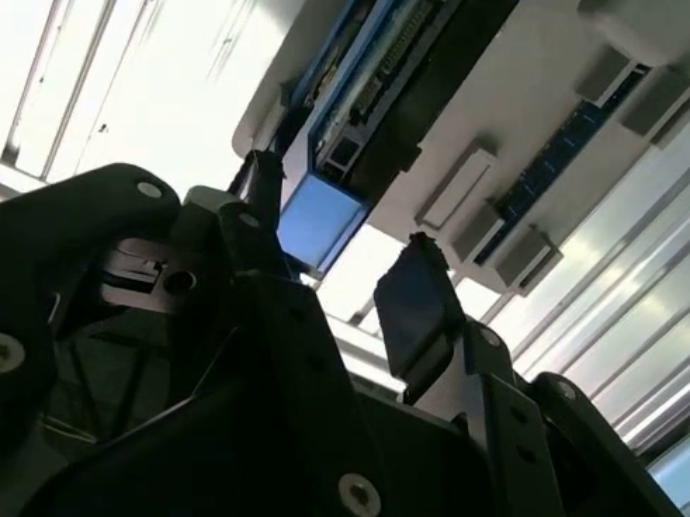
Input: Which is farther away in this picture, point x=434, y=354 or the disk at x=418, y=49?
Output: disk at x=418, y=49
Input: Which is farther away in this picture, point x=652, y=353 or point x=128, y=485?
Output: point x=652, y=353
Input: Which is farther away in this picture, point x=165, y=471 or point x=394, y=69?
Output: point x=394, y=69
